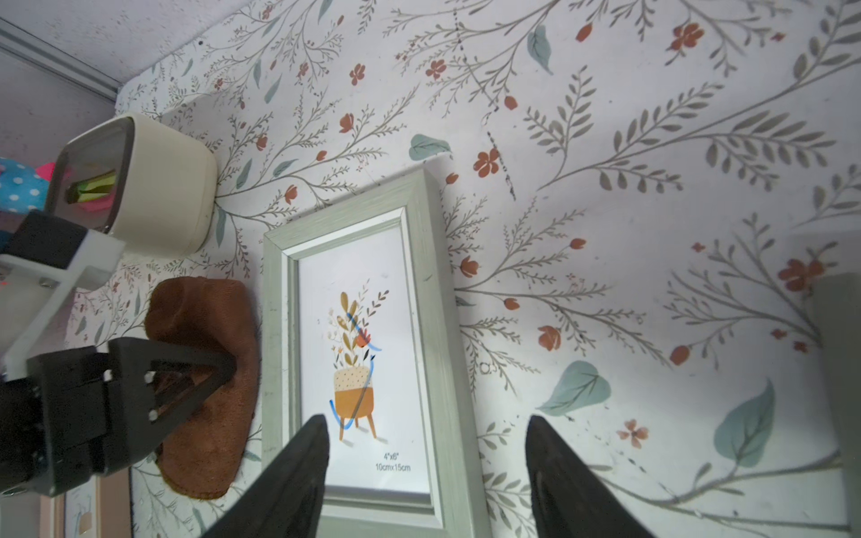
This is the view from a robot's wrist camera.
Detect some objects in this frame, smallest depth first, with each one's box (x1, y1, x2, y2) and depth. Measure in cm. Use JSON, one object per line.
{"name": "green picture frame", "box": [261, 169, 491, 538], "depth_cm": 19.8}
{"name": "white plastic container", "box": [46, 113, 217, 258], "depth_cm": 26.5}

